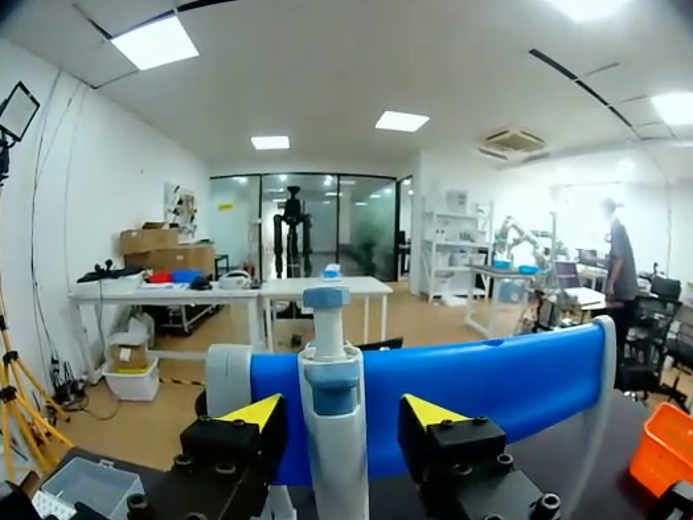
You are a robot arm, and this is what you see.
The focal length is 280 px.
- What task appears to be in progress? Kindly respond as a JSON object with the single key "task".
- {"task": "positioning the gripper at a white and blue object, apparently to grasp or handle it"}
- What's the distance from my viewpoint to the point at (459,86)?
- about 2.27 m
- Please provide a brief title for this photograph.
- Gripper at Work in a Bright Laboratory
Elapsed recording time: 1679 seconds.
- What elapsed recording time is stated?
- The stated elapsed recording time is 1679 seconds.
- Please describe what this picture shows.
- The picture shows a bright indoor workspace with tables, shelves and a standing person, viewed from behind a two-fingered gripper with a white and blue object directly in front of it.
